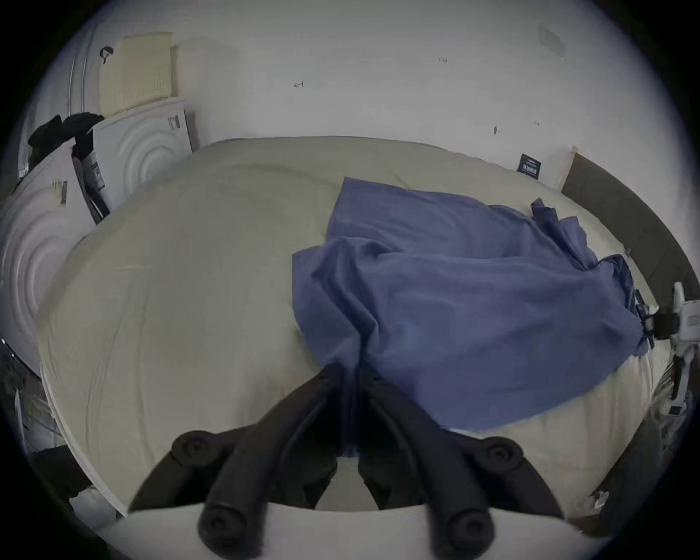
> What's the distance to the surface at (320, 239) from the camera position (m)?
I'd estimate 0.206 m.
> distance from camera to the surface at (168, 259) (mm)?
Depth: 180 mm.
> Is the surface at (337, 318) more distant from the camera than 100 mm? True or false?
True.
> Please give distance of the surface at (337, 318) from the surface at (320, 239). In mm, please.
Best guess: 97 mm.
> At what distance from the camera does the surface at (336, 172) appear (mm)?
About 342 mm from the camera.
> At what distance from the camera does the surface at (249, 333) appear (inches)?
Roughly 5.3 in from the viewpoint.
